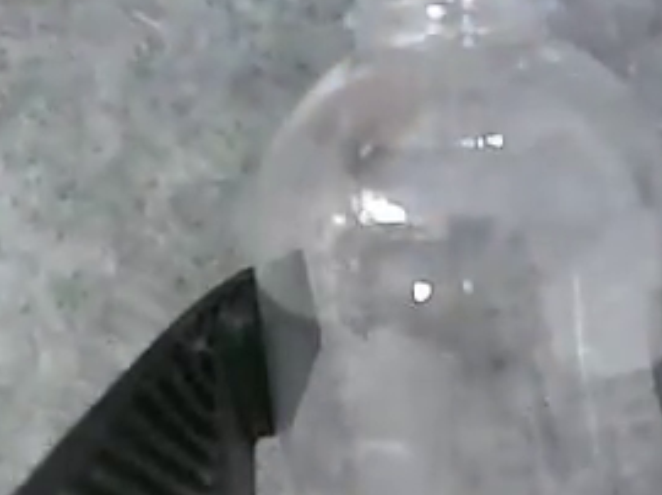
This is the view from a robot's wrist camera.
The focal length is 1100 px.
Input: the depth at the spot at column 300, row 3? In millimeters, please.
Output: It's roughly 133 mm from the lens.
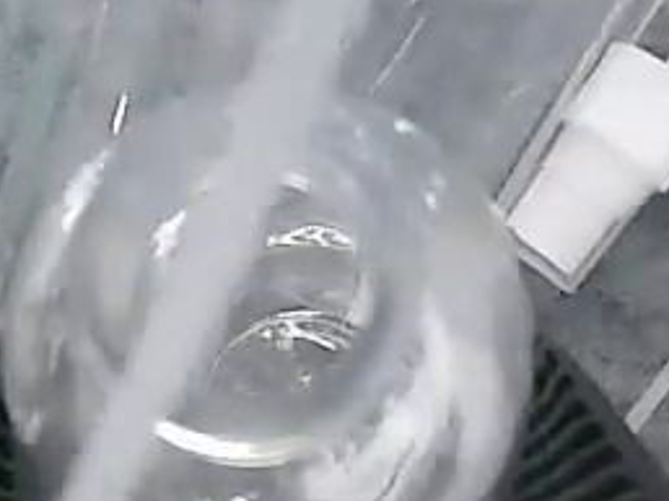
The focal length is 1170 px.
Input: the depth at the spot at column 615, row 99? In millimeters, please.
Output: It's roughly 208 mm from the lens.
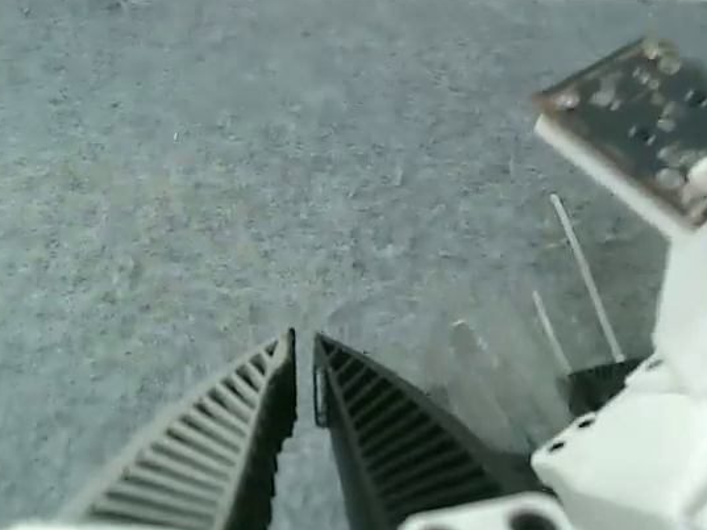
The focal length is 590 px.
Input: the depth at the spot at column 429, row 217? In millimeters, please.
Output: It's roughly 265 mm from the lens.
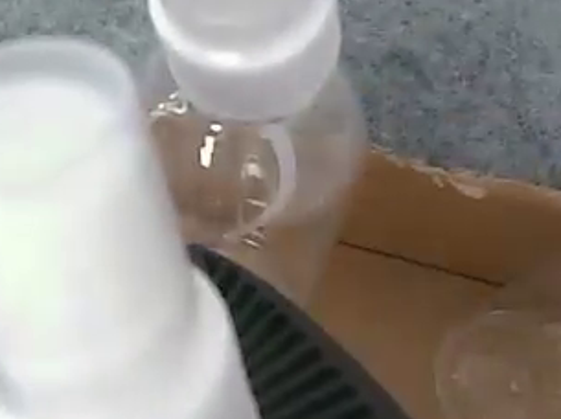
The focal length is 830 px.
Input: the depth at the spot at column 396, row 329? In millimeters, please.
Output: It's roughly 213 mm from the lens.
